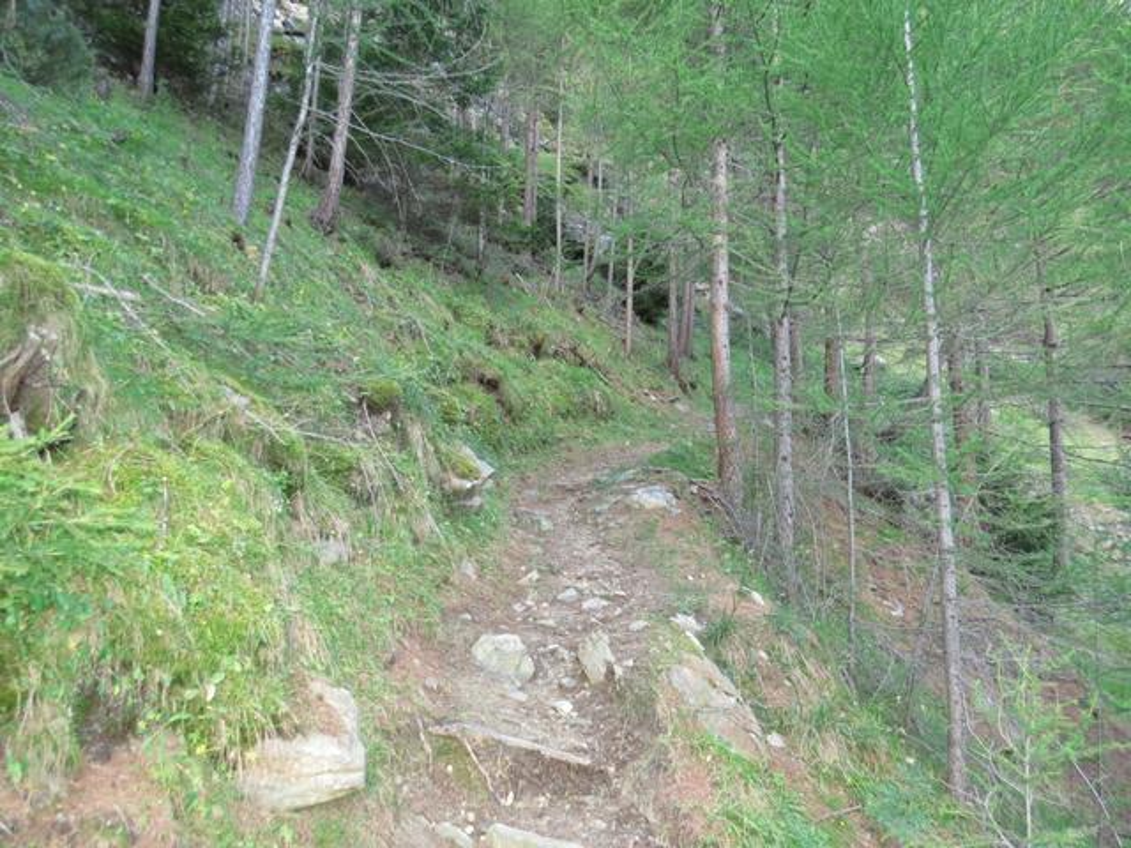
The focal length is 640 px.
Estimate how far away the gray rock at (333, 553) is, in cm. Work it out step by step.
Edges: (315, 551), (350, 551)
Physical size: about 24.4 cm
Size in pixels = 350 - 315 = 35 px
Depth = focal length * physical size / size in pixels = 640 * 24.4 / 35 = 446.2 cm
